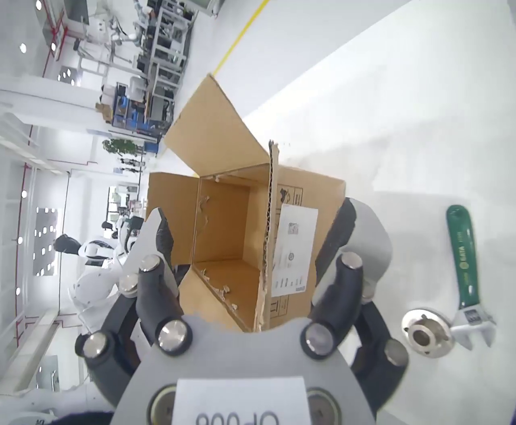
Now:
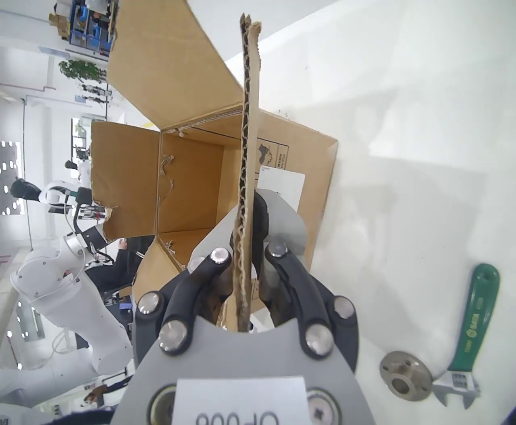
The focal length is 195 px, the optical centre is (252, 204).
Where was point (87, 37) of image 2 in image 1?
[126, 120]
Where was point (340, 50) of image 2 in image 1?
[319, 95]
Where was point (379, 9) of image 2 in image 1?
[339, 65]
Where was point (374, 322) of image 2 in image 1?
[386, 288]
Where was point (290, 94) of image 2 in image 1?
[291, 130]
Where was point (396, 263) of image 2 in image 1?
[389, 228]
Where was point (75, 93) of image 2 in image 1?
[114, 166]
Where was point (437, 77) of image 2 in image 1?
[382, 95]
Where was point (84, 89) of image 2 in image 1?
[122, 162]
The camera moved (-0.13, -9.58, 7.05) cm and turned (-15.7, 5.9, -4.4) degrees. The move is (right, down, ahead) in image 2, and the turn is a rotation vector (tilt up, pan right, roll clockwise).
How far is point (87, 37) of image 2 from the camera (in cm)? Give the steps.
In image 1: (126, 120)
Lens distortion: too large to triangulate
Estimated depth: about 407.6 cm
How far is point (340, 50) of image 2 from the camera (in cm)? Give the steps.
In image 1: (319, 95)
Lens distortion: too large to triangulate
Estimated depth: about 25.2 cm
